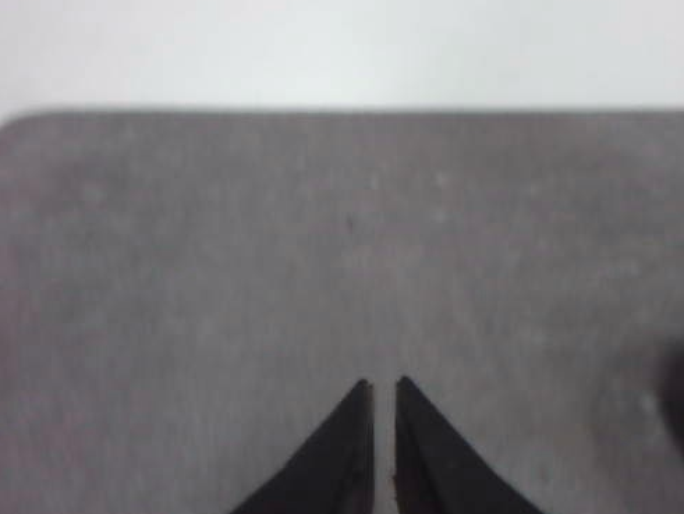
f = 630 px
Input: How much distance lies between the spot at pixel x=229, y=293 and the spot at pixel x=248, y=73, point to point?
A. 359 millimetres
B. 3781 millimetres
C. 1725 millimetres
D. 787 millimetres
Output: A.
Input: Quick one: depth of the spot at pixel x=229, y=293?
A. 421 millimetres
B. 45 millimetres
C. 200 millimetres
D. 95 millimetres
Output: A.
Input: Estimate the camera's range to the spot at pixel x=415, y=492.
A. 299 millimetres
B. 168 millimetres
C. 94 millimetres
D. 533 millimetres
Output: C.
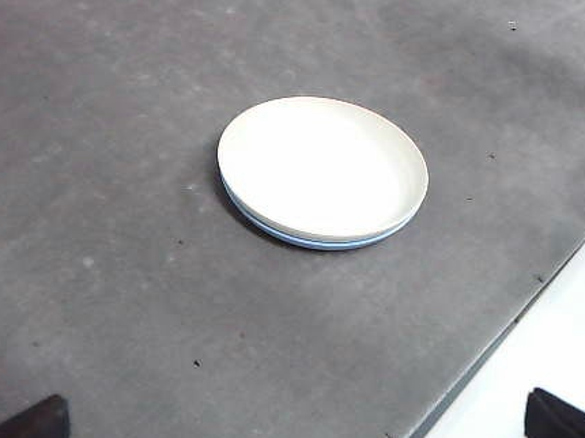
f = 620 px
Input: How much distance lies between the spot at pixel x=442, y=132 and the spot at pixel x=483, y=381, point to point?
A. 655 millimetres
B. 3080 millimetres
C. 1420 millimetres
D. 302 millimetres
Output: D.
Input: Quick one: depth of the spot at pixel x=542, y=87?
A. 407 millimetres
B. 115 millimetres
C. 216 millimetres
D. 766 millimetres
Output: D.
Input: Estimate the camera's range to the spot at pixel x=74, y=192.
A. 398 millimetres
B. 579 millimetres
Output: B.
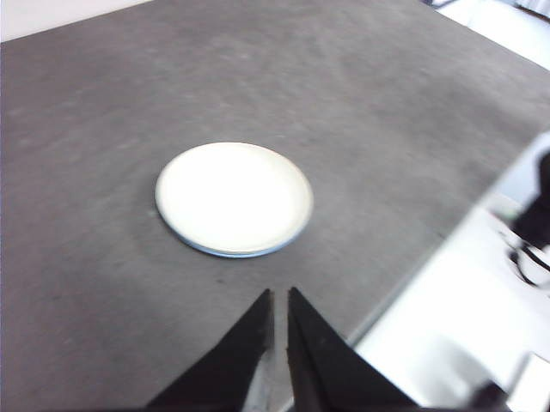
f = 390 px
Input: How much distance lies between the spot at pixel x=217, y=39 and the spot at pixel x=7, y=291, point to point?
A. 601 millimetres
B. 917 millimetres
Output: A.
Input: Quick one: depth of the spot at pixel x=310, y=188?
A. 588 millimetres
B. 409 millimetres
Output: A.
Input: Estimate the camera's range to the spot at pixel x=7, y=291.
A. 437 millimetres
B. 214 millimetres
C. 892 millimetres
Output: A.
